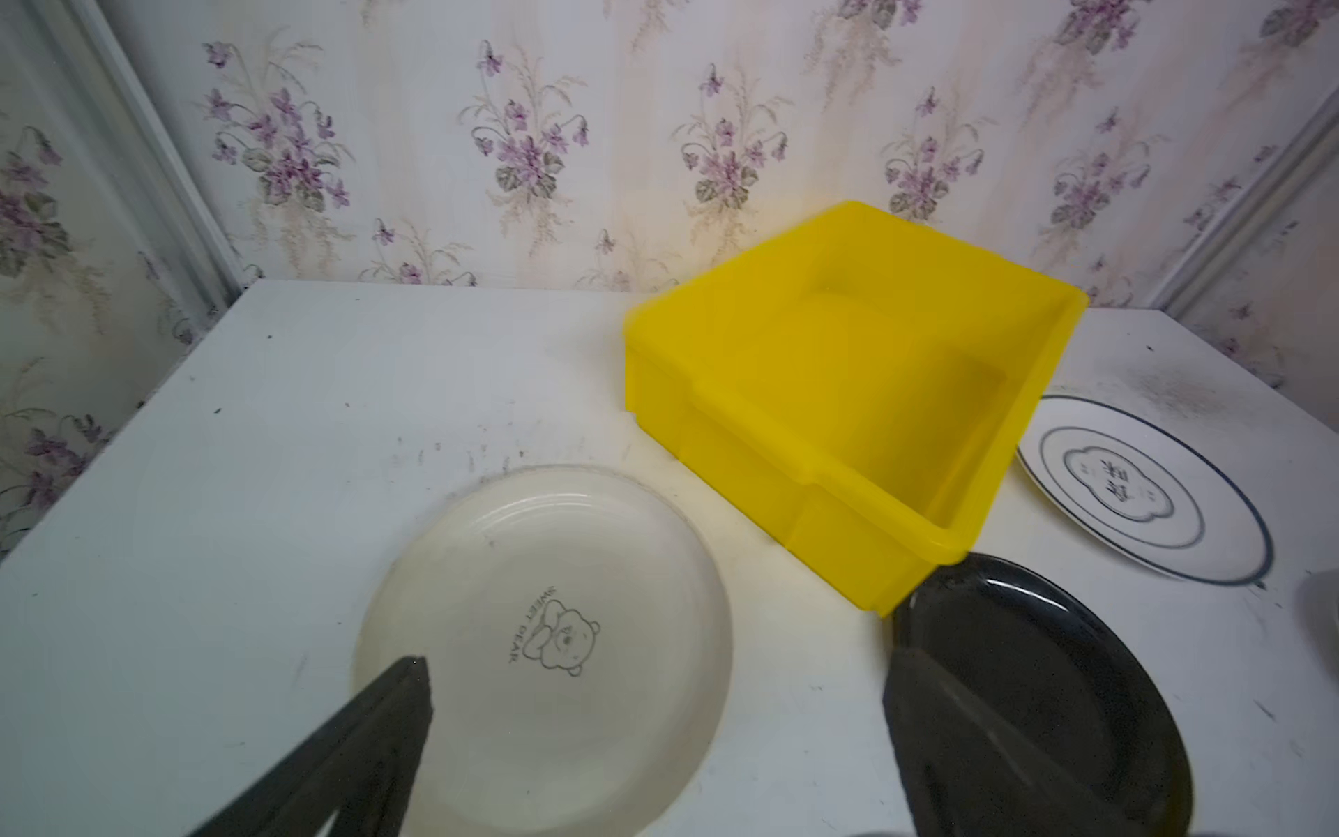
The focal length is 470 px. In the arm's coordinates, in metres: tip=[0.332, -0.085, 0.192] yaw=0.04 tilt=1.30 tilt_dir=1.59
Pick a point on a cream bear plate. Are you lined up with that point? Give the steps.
Cream bear plate: at (551, 637)
Where the gripper would land if lowered vertically: below the image
Error right in the image ≈ -0.047 m
Error up in the image ≈ 0.086 m
Image right, in the arm's axes = (cos(yaw), sin(yaw)) = (cos(0.04), sin(0.04)) = (0.999, 0.040)
Image up, in the arm's axes = (-sin(yaw), cos(yaw)) = (-0.040, 0.999)
Move = error right × image right + error up × image up = -0.047 × (0.999, 0.040) + 0.086 × (-0.040, 0.999) = (-0.050, 0.084) m
Goal = tip + move = (0.332, -0.085) + (-0.050, 0.084) = (0.282, -0.001) m
Length of the move = √((-0.050)² + 0.084²) = 0.098 m
Lined up (within 0.02 m)? 0.098 ≥ 0.02, so no
